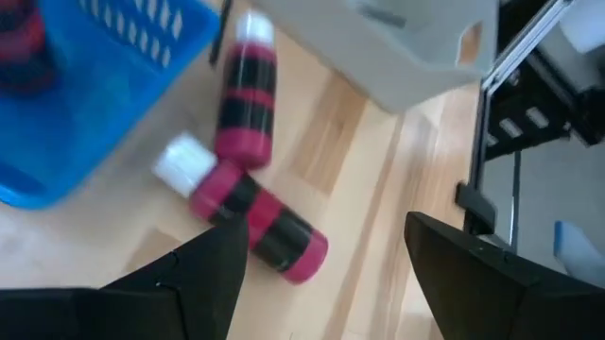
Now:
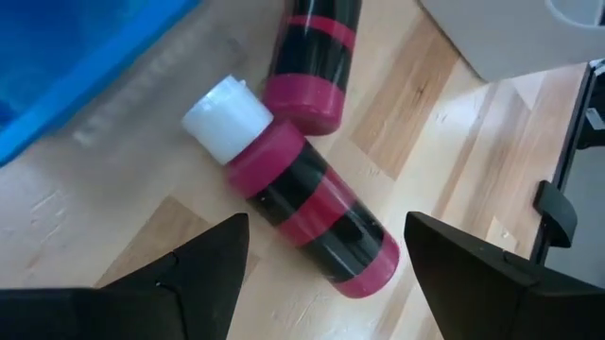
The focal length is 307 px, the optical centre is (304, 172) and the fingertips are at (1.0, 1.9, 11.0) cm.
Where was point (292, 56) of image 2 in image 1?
[229, 115]
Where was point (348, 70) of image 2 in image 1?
[272, 121]
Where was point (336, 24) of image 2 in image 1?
[257, 91]
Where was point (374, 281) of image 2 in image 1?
[309, 269]
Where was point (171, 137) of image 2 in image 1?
[146, 182]
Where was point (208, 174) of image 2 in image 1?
[176, 206]
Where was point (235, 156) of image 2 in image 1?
[194, 189]
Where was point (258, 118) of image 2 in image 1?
[208, 161]
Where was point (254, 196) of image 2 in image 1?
[210, 217]
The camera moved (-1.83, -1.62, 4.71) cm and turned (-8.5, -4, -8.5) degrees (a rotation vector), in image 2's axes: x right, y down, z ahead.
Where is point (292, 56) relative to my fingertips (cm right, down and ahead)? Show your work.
Match in image 1: (229, 115)
Lens distortion: small
With the camera's turn undone = (229, 115) rotated by (8.5, 4, 8.5) degrees = (262, 58)
Shift in x = 262 - 292 = -30 px
Pixels from centre = 262 - 304 = -42 px
Depth = (focal length * move right - pixels from centre * move ahead) / shift = (307 * (-1.83) - (-42) * 4.71) / (-30) = (-561.81 - (-197.82)) / (-30) = -363.99 / (-30) = 12.1 cm
Right of the camera = (x - centre x) * depth / focal length = (292 - 304) * 12.1 / 307 = -0.5 cm
Down from the camera = (y - centre y) * depth / focal length = (56 - 172) * 12.1 / 307 = -4.6 cm
Offset = (right, down, depth) - fingertips = (-0.5, -4.6, 12.1) - (1.0, 1.9, 11.0) = (-1.5, -6.5, 1.1) cm
Between the fingers? no
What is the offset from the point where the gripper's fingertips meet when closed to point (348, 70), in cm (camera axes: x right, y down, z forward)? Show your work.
Match in image 1: (272, 121)
Lens distortion: small
With the camera's turn undone = (272, 121) rotated by (8.5, 4, 8.5) degrees = (304, 70)
Shift in x = 304 - 348 = -44 px
Pixels from centre = 304 - 304 = 0 px
Depth = (focal length * move right - pixels from centre * move ahead) / shift = (307 * (-1.83) - 0 * 4.71) / (-44) = (-561.81 - 0) / (-44) = -561.81 / (-44) = 12.8 cm
Right of the camera = (x - centre x) * depth / focal length = (348 - 304) * 12.8 / 307 = 1.8 cm
Down from the camera = (y - centre y) * depth / focal length = (70 - 172) * 12.8 / 307 = -4.3 cm
Offset = (right, down, depth) - fingertips = (1.8, -4.3, 12.8) - (1.0, 1.9, 11.0) = (0.8, -6.2, 1.8) cm
Between the fingers? no
